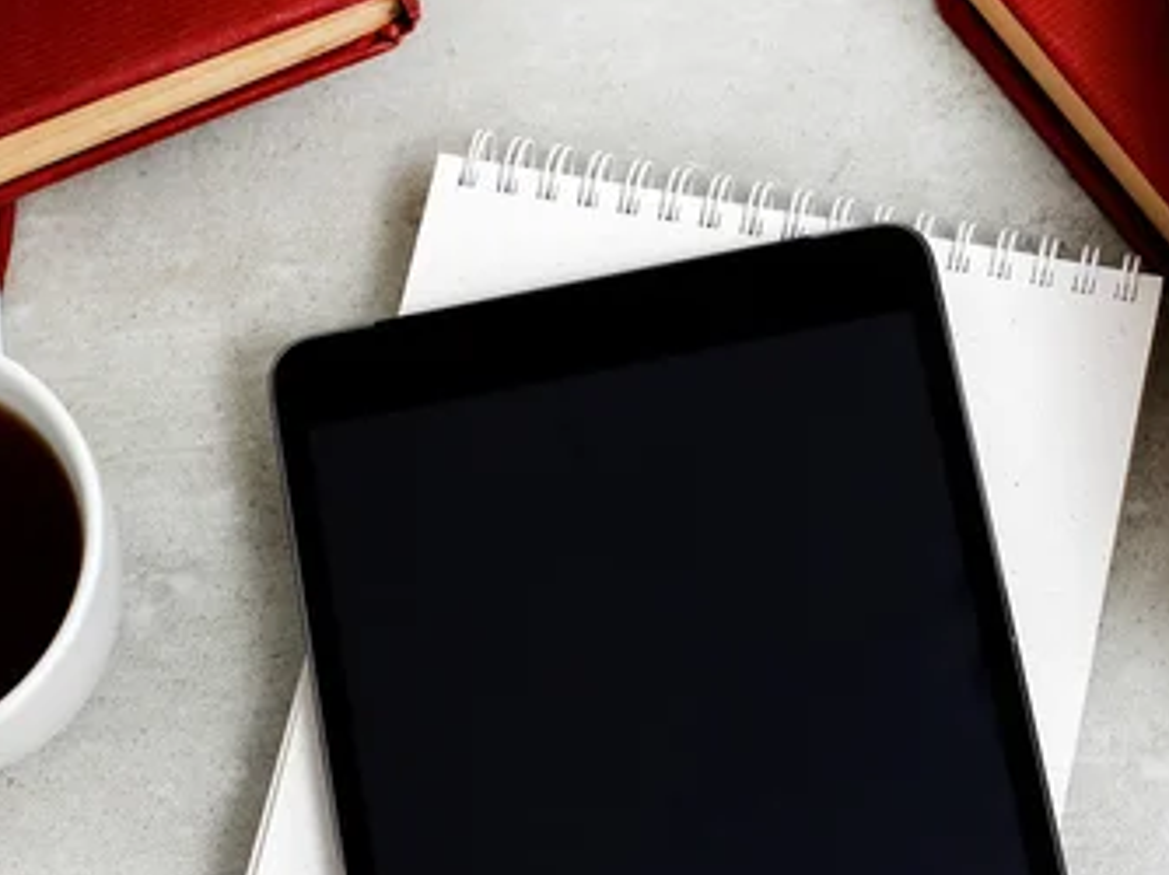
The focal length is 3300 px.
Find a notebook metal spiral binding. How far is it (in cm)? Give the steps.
Pixel: (775, 208)
Opposite edges: (467, 159), (1139, 271)
Apparent size = √((1139 - 467)² + (271 - 159)²) = 681 px
True size ≈ 14.0 cm
Depth = focal length · true size / apparent size = 3300 · 14.0 / 681 = 67.8 cm
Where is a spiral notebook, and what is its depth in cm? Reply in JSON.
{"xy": [1051, 568], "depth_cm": 66.2}
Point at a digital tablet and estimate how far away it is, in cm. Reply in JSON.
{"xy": [684, 785], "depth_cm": 64.3}
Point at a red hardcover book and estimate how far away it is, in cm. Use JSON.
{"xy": [1093, 12], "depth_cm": 65.8}
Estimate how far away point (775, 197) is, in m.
0.684
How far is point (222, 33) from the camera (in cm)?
65.5
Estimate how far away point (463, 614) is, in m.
0.650
